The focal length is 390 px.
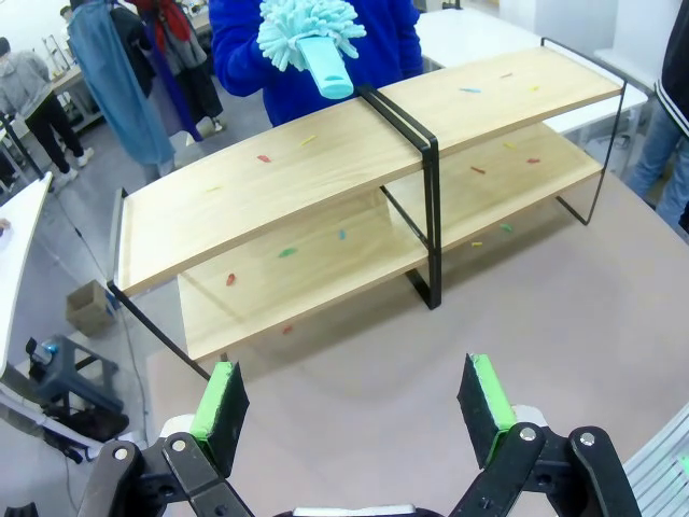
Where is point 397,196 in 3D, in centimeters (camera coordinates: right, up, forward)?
(9.1, 12.0, 67.8)

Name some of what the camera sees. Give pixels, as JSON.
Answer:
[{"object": "soft duster", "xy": [311, 38]}]

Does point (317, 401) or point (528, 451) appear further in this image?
point (317, 401)

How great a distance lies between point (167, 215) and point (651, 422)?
824 mm

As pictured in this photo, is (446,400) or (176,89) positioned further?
(176,89)

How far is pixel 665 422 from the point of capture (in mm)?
469

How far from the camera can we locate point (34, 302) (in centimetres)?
221.0

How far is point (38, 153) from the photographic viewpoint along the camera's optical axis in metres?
3.756

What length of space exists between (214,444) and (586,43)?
228.3 centimetres

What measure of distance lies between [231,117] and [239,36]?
2659 mm

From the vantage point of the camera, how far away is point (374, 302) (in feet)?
2.432

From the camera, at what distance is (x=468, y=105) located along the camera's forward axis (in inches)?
19.77

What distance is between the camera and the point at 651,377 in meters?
0.525

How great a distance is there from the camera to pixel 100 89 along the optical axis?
2123 millimetres

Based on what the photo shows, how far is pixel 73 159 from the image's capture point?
3370 mm

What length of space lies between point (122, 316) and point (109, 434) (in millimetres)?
737

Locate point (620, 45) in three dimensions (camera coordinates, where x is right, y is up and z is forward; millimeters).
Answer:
(1357, 1081, 1368)

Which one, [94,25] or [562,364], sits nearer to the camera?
[562,364]
